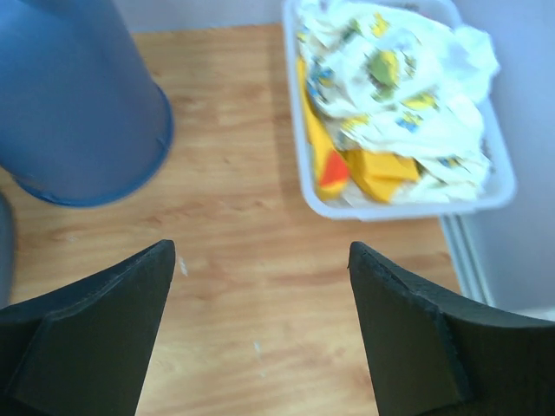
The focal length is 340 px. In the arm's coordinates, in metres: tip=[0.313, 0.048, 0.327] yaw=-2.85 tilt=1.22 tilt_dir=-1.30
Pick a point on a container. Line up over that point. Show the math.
Container: pixel (499, 190)
Going straight down, the gripper lands at: (256, 304)
Error right in the image ~ 0.293 m
Error up in the image ~ 0.126 m
Image right, in the arm's axes = (cos(yaw), sin(yaw)) = (cos(-2.85), sin(-2.85)) = (-0.958, -0.287)
Image up, in the arm's axes = (-sin(yaw), cos(yaw)) = (0.287, -0.958)
Move = error right * image right + error up * image up = 0.293 * (-0.958, -0.287) + 0.126 * (0.287, -0.958) = (-0.245, -0.205) m
New position = tip + move = (0.313, 0.048) + (-0.245, -0.205) = (0.068, -0.157) m
Length of the move = sqrt((-0.245)**2 + (-0.205)**2) = 0.319 m
Lined up to begin with (within 0.02 m)? 0.319 >= 0.02, so no
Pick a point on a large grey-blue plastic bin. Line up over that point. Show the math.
Large grey-blue plastic bin: pixel (88, 125)
Going straight down, the gripper lands at: (256, 304)
Error right in the image ~ -0.178 m
Error up in the image ~ 0.165 m
Image right, in the arm's axes = (cos(yaw), sin(yaw)) = (cos(-2.85), sin(-2.85)) = (-0.958, -0.287)
Image up, in the arm's axes = (-sin(yaw), cos(yaw)) = (0.287, -0.958)
Move = error right * image right + error up * image up = -0.178 * (-0.958, -0.287) + 0.165 * (0.287, -0.958) = (0.218, -0.107) m
New position = tip + move = (0.313, 0.048) + (0.218, -0.107) = (0.531, -0.059) m
Length of the move = sqrt(0.218**2 + (-0.107)**2) = 0.243 m
Lined up to begin with (within 0.02 m)? 0.243 >= 0.02, so no
